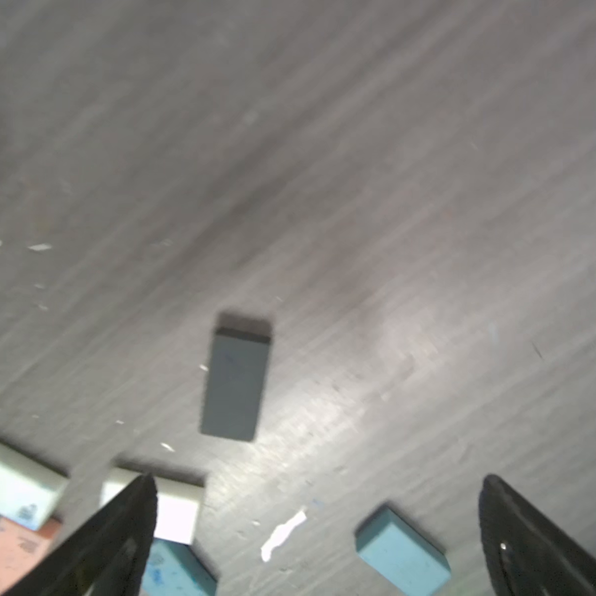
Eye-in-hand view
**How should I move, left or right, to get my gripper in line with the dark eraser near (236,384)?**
My answer: left.

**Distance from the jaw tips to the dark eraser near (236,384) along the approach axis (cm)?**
About 5.4 centimeters along the axis.

